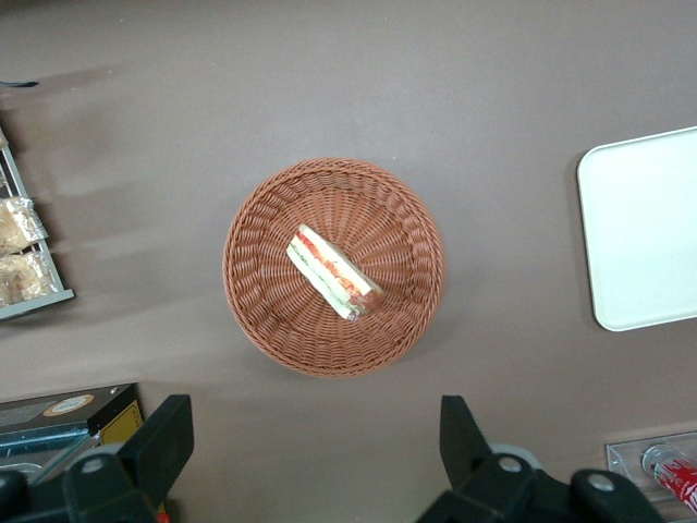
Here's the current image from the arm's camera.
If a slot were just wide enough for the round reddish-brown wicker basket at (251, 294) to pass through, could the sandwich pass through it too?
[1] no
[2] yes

2

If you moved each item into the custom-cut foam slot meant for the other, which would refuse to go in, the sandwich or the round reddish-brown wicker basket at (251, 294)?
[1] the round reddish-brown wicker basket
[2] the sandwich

1

